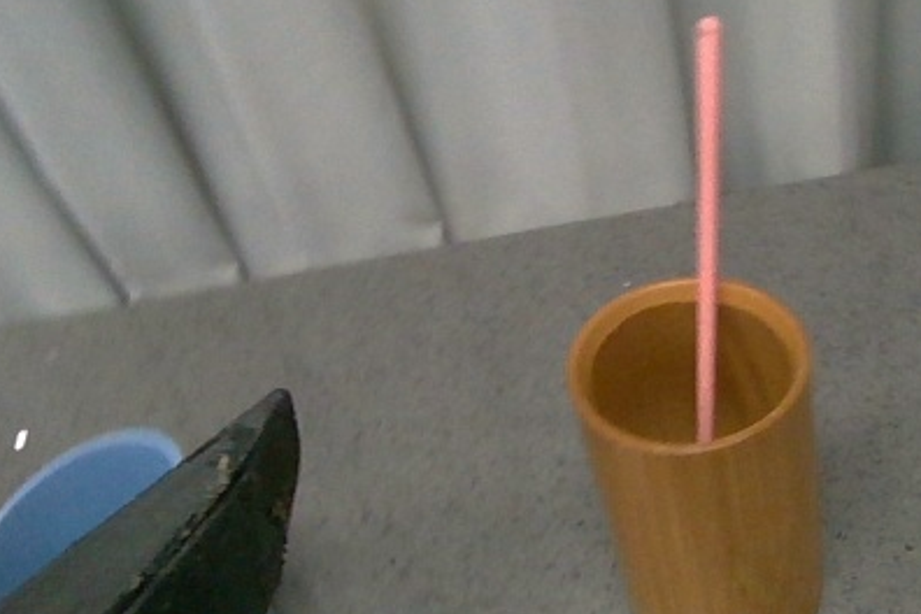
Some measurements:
**Is the cup neither left of the centre nor in the exact middle of the photo?**
yes

**Would the right arm have the shorter reach to the cup, if arms stood at the photo's left and right edges?**
yes

